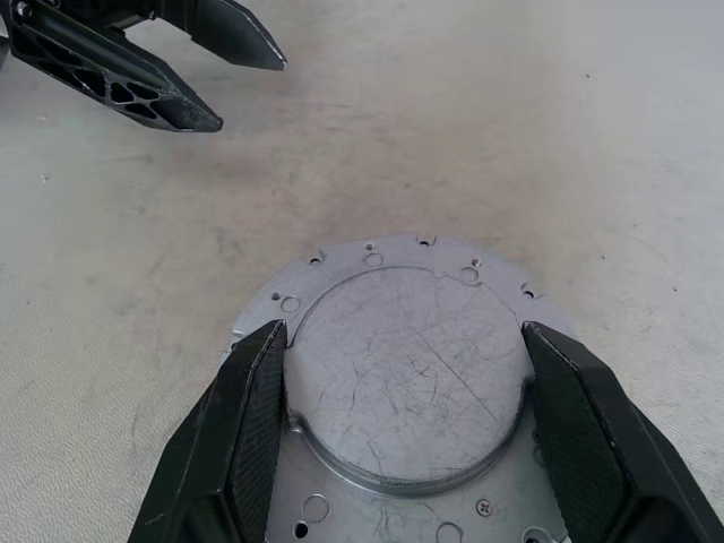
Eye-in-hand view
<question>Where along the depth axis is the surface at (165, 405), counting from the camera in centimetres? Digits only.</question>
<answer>13.3</answer>
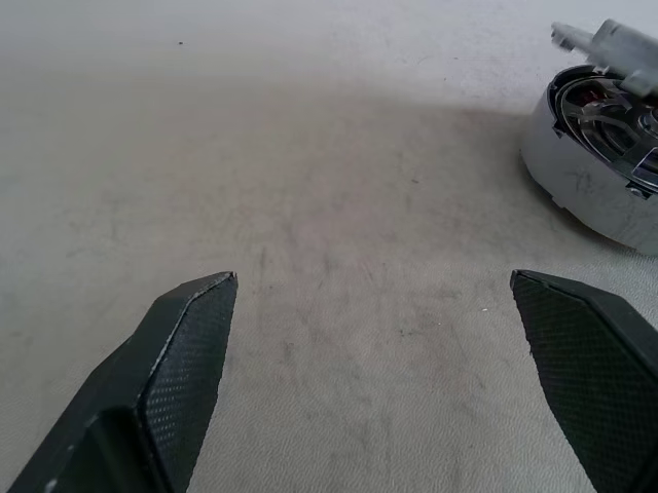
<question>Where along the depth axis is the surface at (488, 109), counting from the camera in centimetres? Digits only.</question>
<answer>21.3</answer>
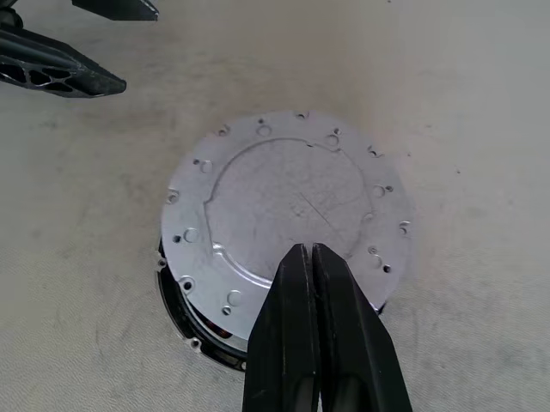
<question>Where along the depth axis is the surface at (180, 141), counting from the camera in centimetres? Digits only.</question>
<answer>18.9</answer>
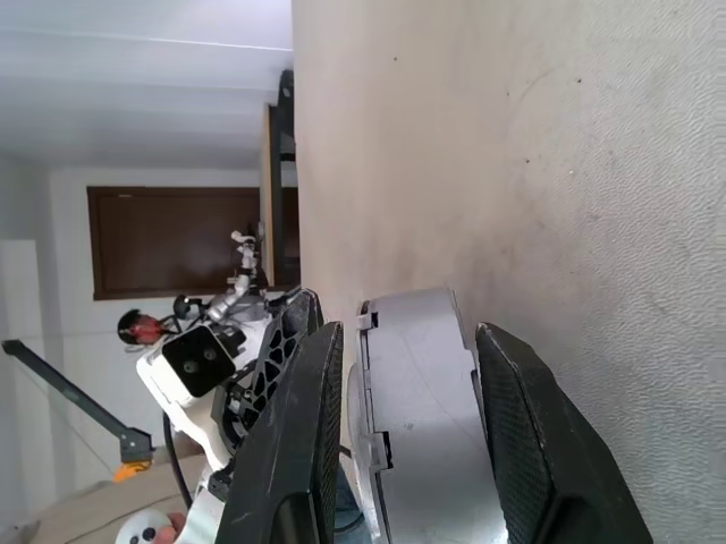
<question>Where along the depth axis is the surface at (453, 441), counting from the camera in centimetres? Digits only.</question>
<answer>8.3</answer>
